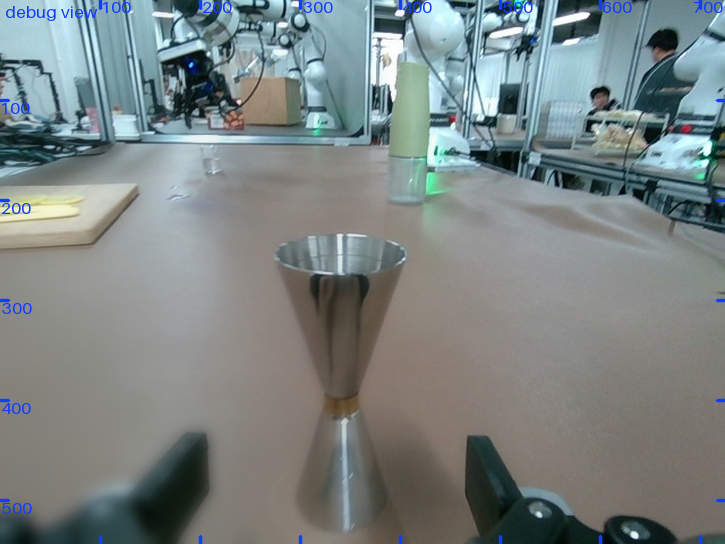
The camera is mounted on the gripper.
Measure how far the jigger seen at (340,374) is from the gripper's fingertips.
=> around 0.025 m
